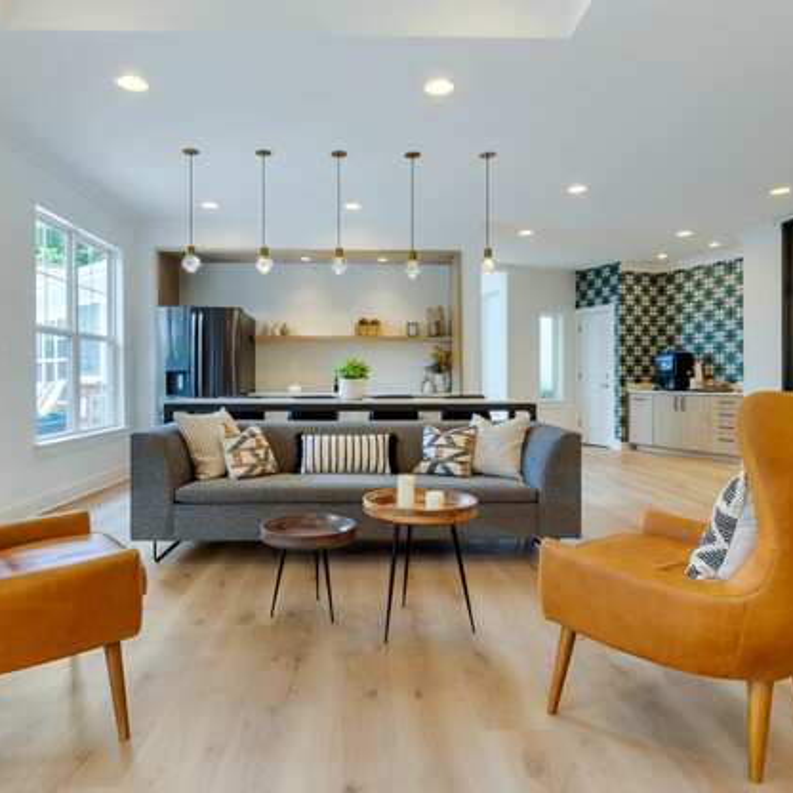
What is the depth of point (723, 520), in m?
1.643
